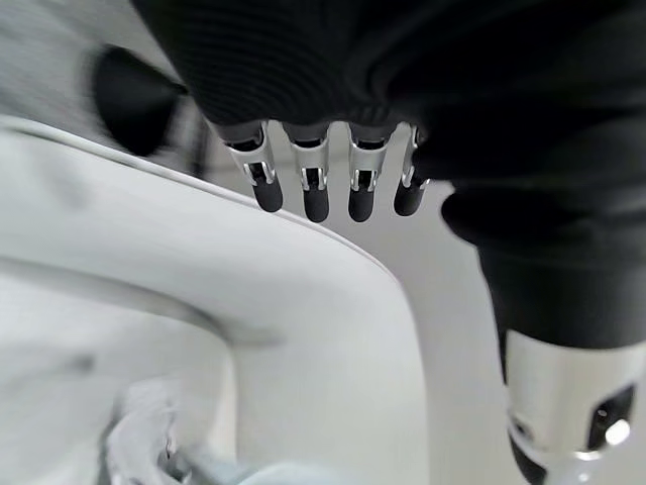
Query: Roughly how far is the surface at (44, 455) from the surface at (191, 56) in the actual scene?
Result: About 29.2 cm, straight-line.
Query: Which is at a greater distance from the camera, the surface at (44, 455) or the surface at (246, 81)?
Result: The surface at (44, 455) is further away.
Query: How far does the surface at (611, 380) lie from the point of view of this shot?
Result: Depth: 6.8 cm.
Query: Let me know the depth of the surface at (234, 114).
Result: 8.0 cm.
